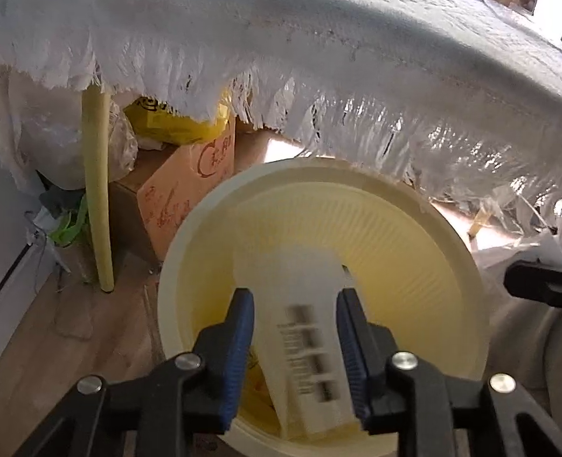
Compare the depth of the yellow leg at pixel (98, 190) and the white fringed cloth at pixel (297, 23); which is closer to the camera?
the white fringed cloth
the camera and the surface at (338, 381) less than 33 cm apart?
yes
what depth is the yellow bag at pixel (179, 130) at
64.6 cm
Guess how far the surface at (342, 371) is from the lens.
22.0 cm
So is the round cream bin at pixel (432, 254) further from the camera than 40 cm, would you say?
no
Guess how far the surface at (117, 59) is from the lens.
22.6 cm
